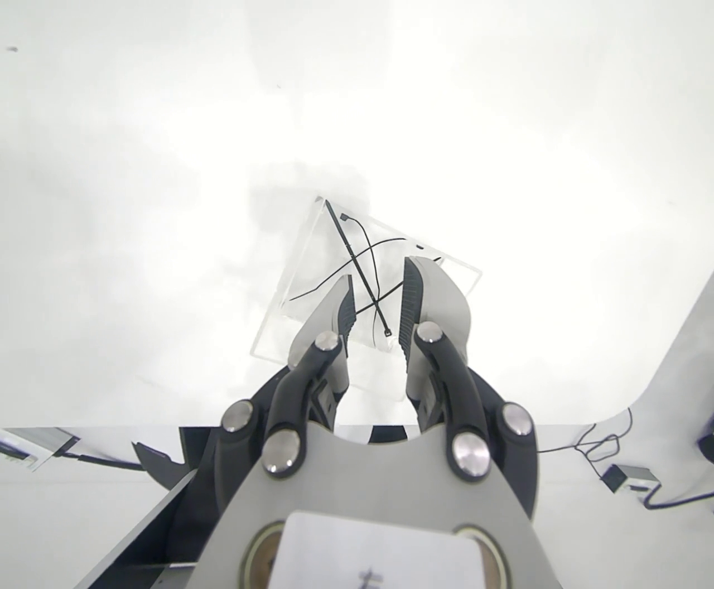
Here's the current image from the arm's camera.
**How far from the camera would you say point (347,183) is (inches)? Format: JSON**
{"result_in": 5.8}

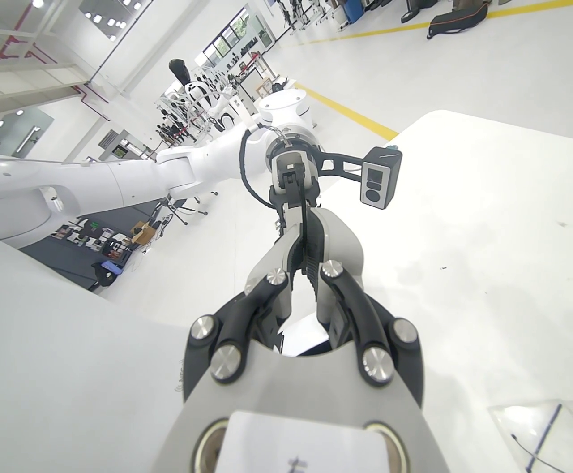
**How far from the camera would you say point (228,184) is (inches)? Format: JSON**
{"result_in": 134.5}

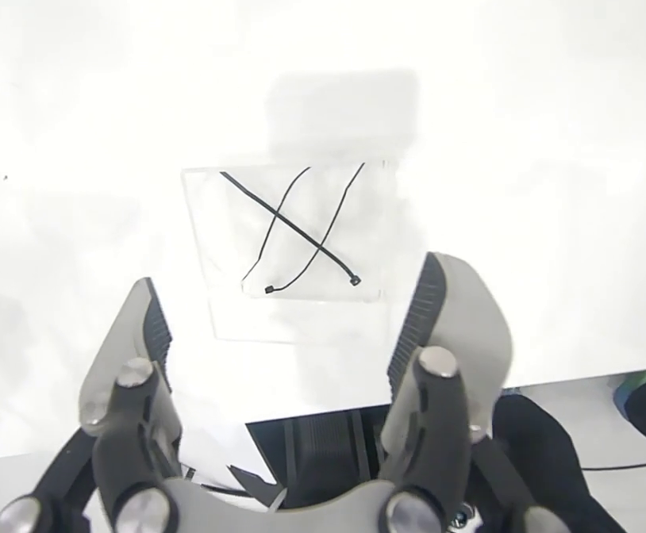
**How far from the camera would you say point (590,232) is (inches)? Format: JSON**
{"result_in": 7.3}

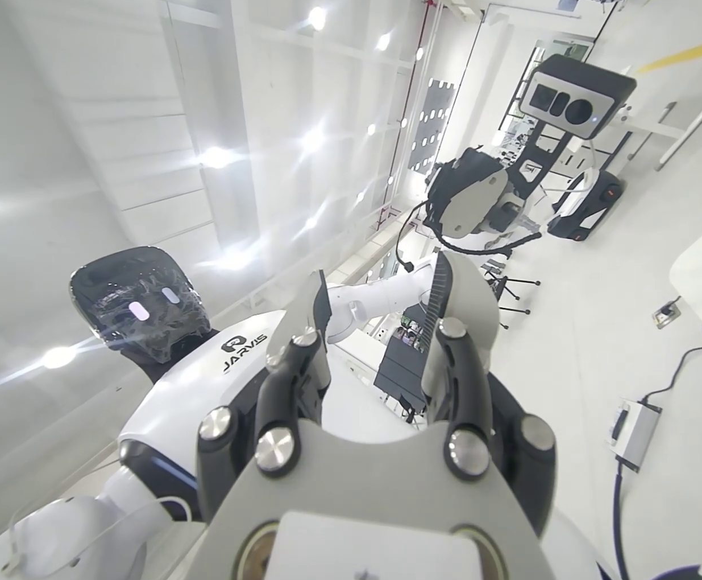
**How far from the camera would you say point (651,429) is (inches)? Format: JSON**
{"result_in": 39.0}

